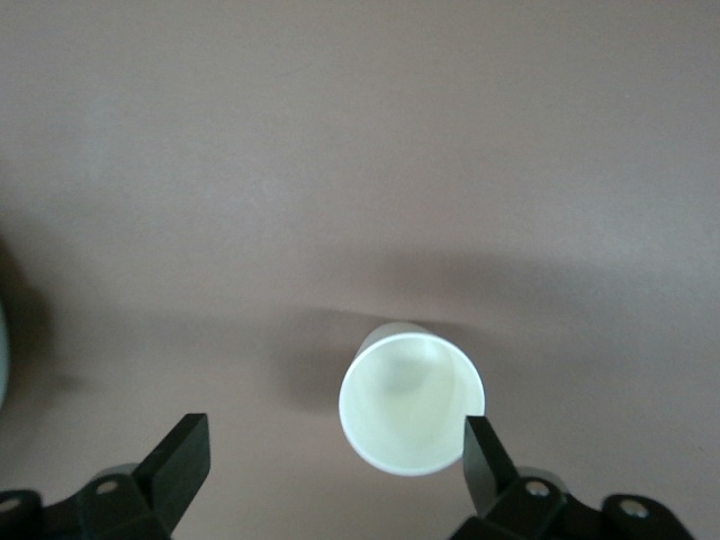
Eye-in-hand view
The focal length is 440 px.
In the photo, the cup at [411, 388] is found to the right of the gripper.
Projected onto the approach axis, the distance from the fingertips to the cup at [411, 388] comes to 5.6 inches.
